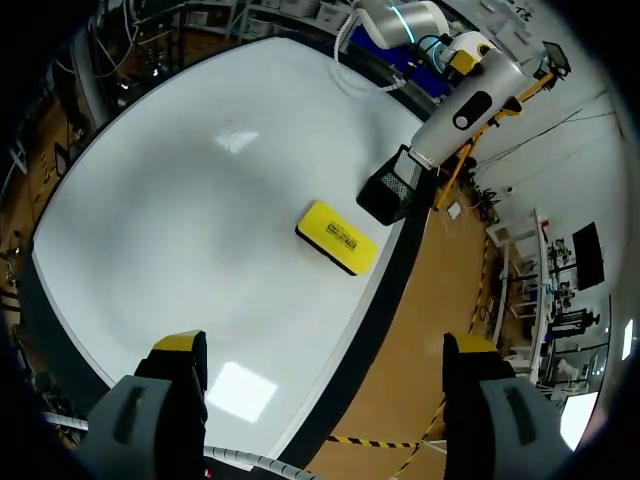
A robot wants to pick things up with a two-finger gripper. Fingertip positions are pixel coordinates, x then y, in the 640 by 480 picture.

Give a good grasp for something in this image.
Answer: [[346, 286], [364, 231]]

